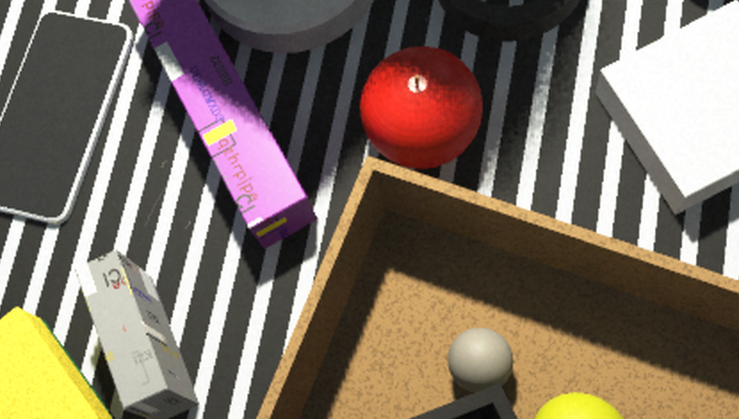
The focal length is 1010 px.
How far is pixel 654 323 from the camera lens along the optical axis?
0.605 m

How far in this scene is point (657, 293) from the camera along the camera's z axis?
0.589 meters

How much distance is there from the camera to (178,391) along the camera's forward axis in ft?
1.909

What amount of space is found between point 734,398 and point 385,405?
201 mm

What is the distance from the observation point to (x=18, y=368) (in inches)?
23.63

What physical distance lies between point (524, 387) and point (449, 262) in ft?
0.290

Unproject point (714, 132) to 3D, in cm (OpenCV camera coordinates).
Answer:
(20.3, -4.5, 60.4)

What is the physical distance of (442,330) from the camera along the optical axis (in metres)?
0.617

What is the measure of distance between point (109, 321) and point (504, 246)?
24.1 centimetres

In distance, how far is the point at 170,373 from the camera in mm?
580

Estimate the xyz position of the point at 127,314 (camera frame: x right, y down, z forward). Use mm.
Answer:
(-139, 60, 574)

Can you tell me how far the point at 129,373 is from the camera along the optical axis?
0.563 metres

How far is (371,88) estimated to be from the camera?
0.611 meters
